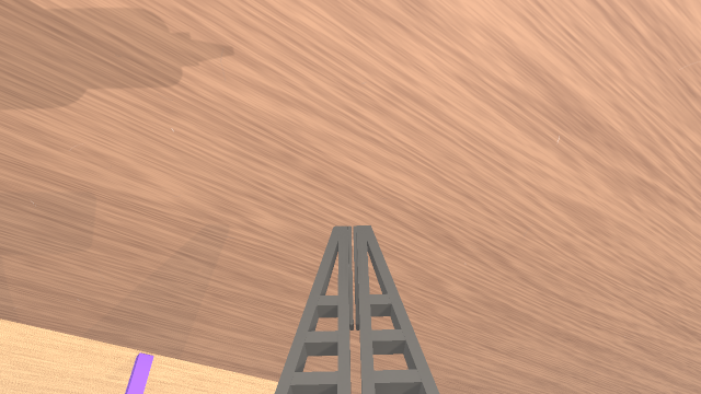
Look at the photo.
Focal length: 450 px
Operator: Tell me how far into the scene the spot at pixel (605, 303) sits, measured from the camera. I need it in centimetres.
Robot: 42.9 cm
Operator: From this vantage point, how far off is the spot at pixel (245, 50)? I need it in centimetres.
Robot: 22.6 cm
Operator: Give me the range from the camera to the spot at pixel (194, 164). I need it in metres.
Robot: 0.286 m
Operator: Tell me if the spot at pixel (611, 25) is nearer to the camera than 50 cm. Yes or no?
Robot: yes
